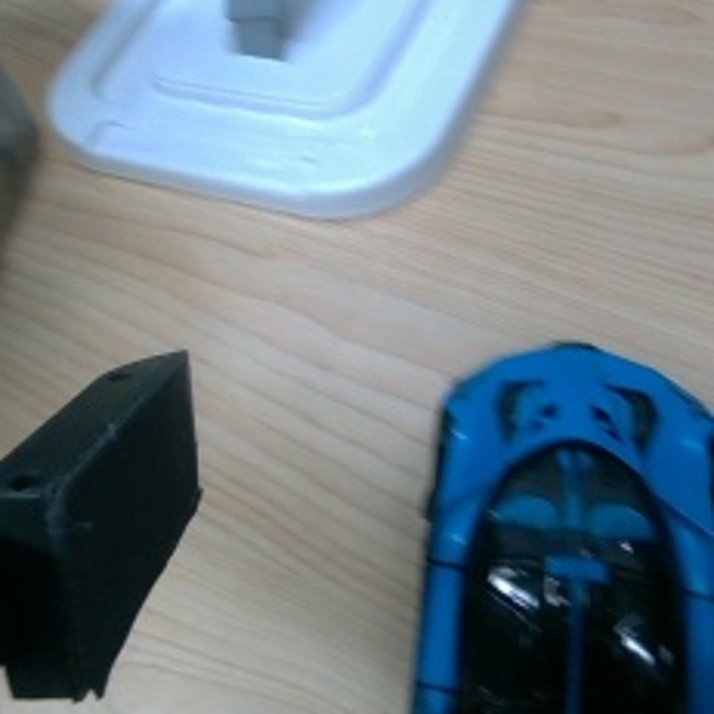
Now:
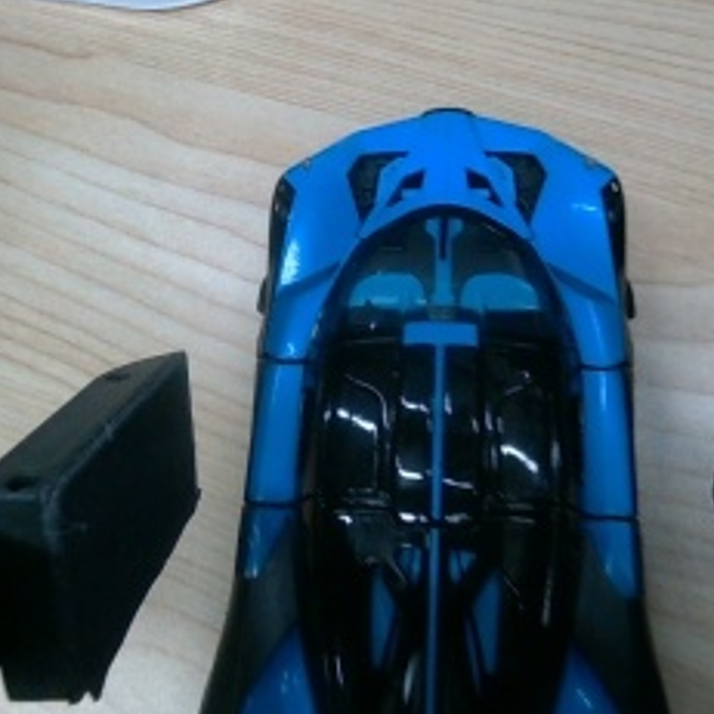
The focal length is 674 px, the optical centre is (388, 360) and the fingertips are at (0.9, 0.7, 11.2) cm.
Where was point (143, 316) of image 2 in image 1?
[314, 491]
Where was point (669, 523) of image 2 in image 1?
out of view
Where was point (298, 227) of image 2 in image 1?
[459, 452]
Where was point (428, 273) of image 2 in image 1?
[560, 499]
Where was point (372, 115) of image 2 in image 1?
[511, 331]
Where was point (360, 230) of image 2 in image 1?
[503, 454]
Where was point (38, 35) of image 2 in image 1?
[232, 234]
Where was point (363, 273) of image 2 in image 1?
[507, 494]
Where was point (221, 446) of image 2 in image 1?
[378, 614]
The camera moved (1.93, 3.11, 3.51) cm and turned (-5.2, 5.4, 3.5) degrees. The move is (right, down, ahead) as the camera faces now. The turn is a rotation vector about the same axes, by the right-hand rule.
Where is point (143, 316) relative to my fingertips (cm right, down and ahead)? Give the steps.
In image 1: (314, 491)
Lens distortion: small
Corrected for the turn = (314, 491) rotated by (5.2, -5.4, -3.5) degrees = (257, 436)
Disparity in y = 436 - 316 = 120 px
Pixels from centre = 436 - 360 = 76 px
Depth = (focal length · move down - pixels from centre · move ahead) / disparity = (674 · 3.11 - 76 · 3.51) / 120 = (2096.14 - 266.76) / 120 = 1829.38 / 120 = 15.2 cm
Right of the camera = (x - centre x) · depth / focal length = (143 - 388) · 15.2 / 674 = -5.5 cm
Down from the camera = (y - centre y) · depth / focal length = (316 - 360) · 15.2 / 674 = -1.0 cm
Offset = (right, down, depth) - fingertips = (-5.5, -1.0, 15.2) - (0.9, 0.7, 11.2) = (-6.4, -1.7, 4.0) cm
Between the fingers? no
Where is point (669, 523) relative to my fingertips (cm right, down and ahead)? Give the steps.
In image 1: out of view, so can't triangulate
Depth by eye ≈ 12.5 cm
Right of the camera = (x - centre x) · depth / focal length = (669 - 388) · 12.5 / 674 = 5.2 cm
Down from the camera = (y - centre y) · depth / focal length = (523 - 360) · 12.5 / 674 = 3.0 cm
Offset = (right, down, depth) - fingertips = (5.2, 3.0, 12.5) - (0.9, 0.7, 11.2) = (4.3, 2.3, 1.3) cm
Between the fingers? no
